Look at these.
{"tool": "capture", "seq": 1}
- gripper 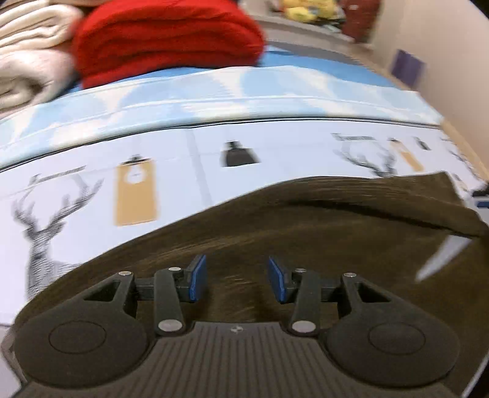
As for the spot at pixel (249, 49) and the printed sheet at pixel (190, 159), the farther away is the spot at pixel (249, 49).
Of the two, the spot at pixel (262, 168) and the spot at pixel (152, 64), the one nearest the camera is the spot at pixel (262, 168).
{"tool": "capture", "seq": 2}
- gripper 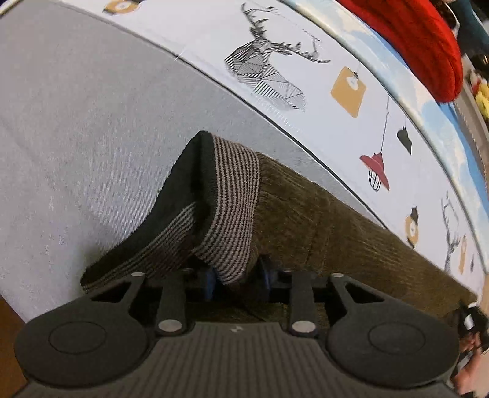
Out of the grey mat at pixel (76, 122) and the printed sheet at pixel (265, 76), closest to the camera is the grey mat.
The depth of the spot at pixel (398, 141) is 36.8 cm.
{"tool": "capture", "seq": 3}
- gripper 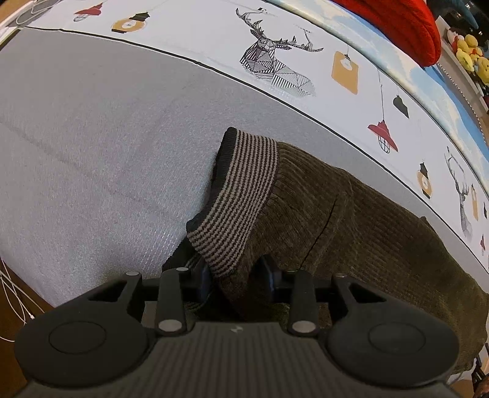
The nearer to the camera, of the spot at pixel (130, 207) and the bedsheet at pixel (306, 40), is the spot at pixel (130, 207).
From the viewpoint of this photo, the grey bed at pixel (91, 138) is 21.8 cm away.
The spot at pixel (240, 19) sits 33.4 cm from the camera.
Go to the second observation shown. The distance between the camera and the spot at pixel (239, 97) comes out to 25.8 cm.
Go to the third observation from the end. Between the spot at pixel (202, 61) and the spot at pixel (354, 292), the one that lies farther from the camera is the spot at pixel (202, 61).
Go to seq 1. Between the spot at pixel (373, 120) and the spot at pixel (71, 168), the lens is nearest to the spot at pixel (71, 168).
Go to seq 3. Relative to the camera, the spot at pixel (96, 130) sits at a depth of 22.2 cm.
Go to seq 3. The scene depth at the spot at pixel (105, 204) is 20.7 cm.
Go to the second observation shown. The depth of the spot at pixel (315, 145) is 28.3 cm.
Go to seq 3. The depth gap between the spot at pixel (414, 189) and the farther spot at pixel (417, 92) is 11.1 cm.
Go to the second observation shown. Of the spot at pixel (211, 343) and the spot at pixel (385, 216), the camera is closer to the spot at pixel (211, 343).
